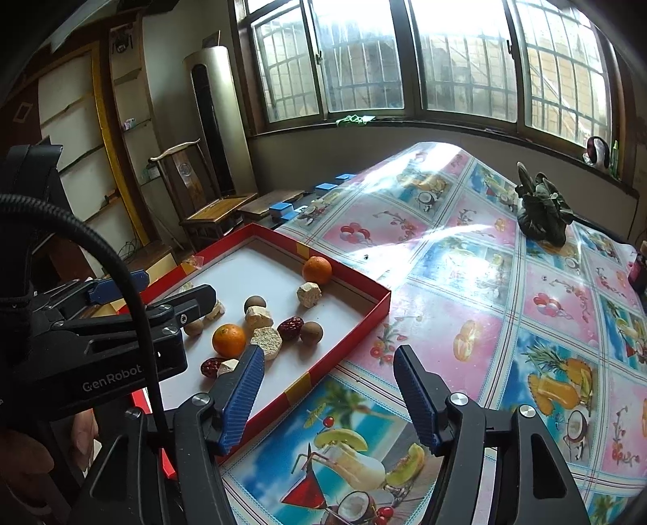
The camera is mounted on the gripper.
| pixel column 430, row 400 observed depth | 7.5 centimeters |
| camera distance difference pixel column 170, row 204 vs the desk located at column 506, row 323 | 130.6 centimeters |
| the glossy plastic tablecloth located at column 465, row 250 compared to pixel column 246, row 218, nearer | the glossy plastic tablecloth located at column 465, row 250 |
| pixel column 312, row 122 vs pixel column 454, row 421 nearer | pixel column 454, row 421 |
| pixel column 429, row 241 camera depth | 35.2 centimeters |
